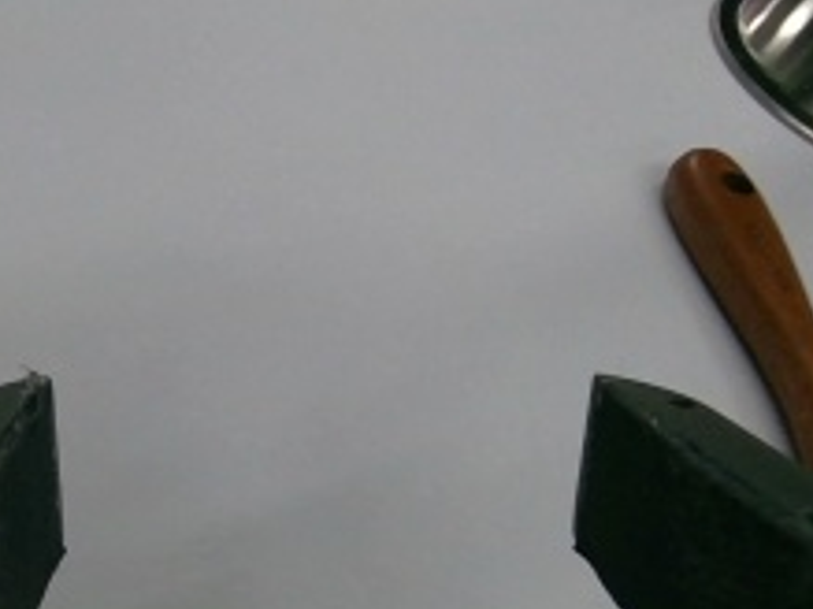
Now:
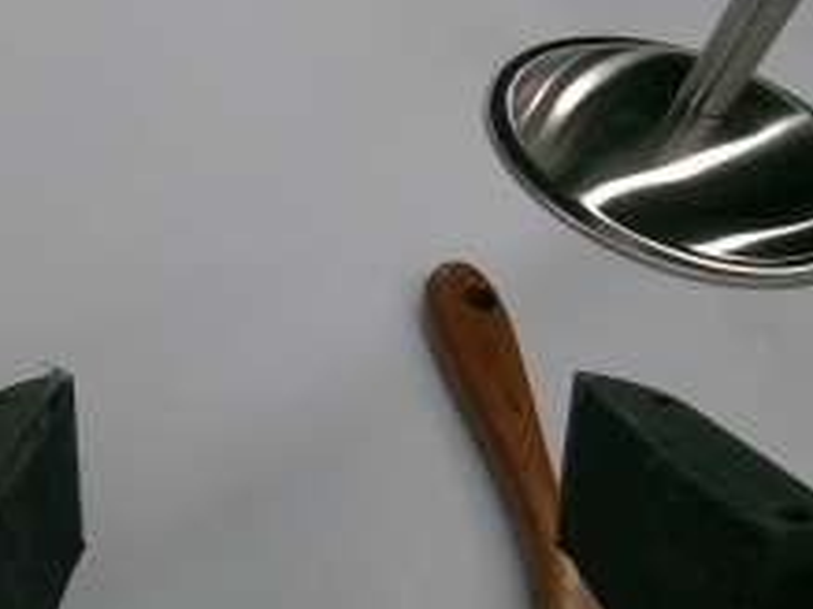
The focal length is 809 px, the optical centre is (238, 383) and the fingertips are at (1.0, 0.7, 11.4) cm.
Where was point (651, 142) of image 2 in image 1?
out of view
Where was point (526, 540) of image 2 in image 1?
[802, 414]
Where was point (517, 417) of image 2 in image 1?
[791, 295]
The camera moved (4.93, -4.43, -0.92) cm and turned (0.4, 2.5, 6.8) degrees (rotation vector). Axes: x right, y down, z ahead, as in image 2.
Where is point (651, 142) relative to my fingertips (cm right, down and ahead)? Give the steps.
Match in image 1: out of view, so can't triangulate
Depth ≈ 29.7 cm
Right of the camera = (x − centre x) × depth / focal length = (651 − 238) × 29.7 / 809 = 15.2 cm
Down from the camera = (y − centre y) × depth / focal length = (142 − 383) × 29.7 / 809 = -8.8 cm
From the fingertips = (right, down, depth) − fingertips = (15.2, -8.8, 29.7) − (1.0, 0.7, 11.4) = (14.2, -9.5, 18.3) cm
If I closed now, would that point be between the fingertips? no
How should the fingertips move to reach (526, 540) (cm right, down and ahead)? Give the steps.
Match in image 1: (802, 414)
Lens distortion: small
Without the rotation = (802, 414) rotated by (-0.4, -2.5, -6.8) degrees = (751, 356)
Disparity in x = 751 − 526 = 225 px
Pixels from centre = 751 − 238 = 513 px
Depth = (focal length × move right − pixels from centre × move ahead) / disparity = (809 × 4.93 − 513 × (-0.92)) / 225 = (3988.37 − (-471.96)) / 225 = 4460.33 / 225 = 19.8 cm
Right of the camera = (x − centre x) × depth / focal length = (526 − 238) × 19.8 / 809 = 7.0 cm
Down from the camera = (y − centre y) × depth / focal length = (540 − 383) × 19.8 / 809 = 3.8 cm
From the fingertips = (right, down, depth) − fingertips = (7.0, 3.8, 19.8) − (1.0, 0.7, 11.4) = (6.0, 3.1, 8.4) cm
If I closed now, would that point be between the fingertips? no
